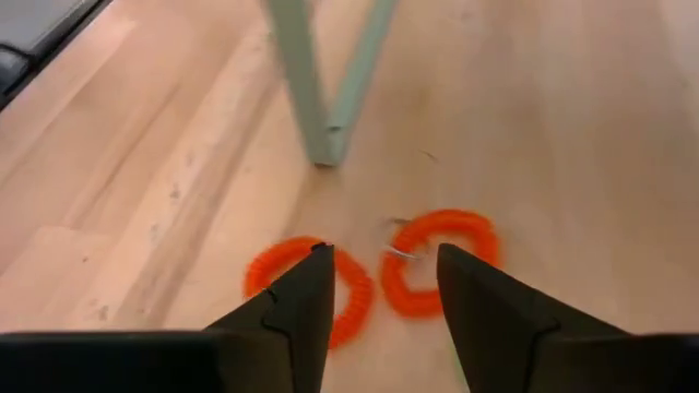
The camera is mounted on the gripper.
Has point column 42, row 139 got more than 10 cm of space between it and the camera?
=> Yes
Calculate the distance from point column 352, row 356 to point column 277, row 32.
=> I'd say 12.3 cm.
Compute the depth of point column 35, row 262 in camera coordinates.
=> Depth: 17.3 cm.
